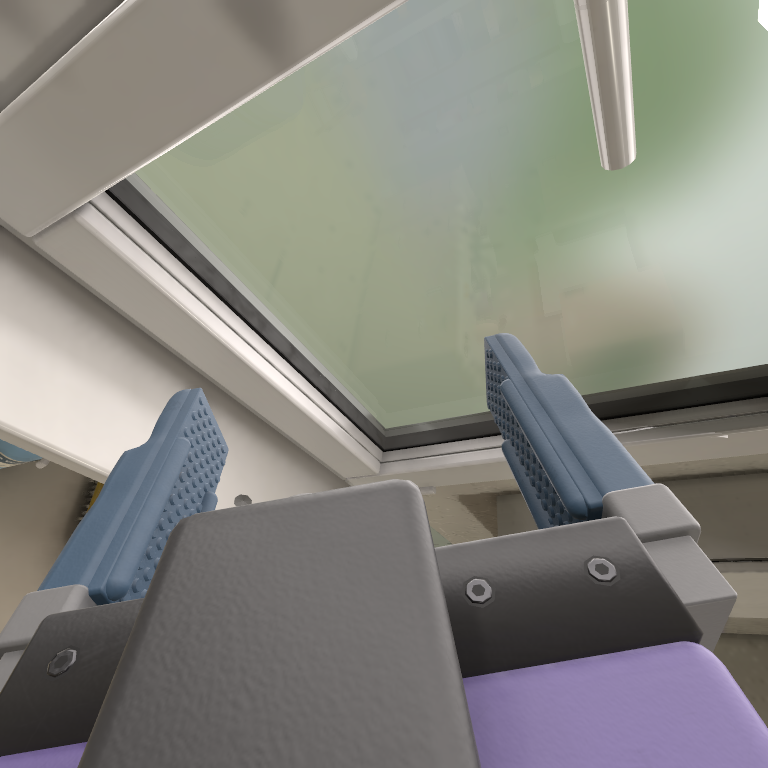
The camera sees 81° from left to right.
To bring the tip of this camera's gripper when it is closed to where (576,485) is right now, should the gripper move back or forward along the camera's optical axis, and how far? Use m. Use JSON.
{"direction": "back", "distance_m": 0.067}

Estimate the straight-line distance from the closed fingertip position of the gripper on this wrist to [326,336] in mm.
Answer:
402

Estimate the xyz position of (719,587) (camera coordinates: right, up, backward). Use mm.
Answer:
(52, -31, -70)

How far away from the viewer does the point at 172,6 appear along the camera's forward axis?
0.217m

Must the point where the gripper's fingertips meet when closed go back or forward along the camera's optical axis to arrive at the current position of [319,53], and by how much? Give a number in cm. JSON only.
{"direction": "forward", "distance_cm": 7.0}

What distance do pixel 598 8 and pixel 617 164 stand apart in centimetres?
6.6

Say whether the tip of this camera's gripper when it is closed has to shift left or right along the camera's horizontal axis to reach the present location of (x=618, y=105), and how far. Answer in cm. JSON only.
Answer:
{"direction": "right", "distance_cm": 10.9}

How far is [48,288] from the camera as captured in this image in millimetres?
394

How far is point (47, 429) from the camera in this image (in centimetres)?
37.2

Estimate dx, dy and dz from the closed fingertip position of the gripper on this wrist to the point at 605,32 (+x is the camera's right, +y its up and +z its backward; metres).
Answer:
(0.094, 0.134, -0.009)

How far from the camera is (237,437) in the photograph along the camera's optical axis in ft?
1.820

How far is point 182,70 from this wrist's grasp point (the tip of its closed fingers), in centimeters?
21.1

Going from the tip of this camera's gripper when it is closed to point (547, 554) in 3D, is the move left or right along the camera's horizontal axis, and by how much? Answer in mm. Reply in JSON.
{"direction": "right", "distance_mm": 36}

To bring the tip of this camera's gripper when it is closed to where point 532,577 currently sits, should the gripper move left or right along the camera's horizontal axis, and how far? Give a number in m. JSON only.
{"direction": "right", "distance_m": 0.033}

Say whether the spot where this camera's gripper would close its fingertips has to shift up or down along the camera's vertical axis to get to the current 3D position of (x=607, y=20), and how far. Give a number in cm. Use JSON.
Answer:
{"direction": "up", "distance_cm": 13.6}

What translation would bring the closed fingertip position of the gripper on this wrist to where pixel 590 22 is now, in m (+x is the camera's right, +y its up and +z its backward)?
(0.088, 0.137, -0.009)

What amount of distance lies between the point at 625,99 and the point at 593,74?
0.018m

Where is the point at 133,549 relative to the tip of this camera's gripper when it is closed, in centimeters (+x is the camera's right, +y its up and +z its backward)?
(-4.2, -3.1, 6.1)

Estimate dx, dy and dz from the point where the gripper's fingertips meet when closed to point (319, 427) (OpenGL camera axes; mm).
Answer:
(-67, -49, -392)
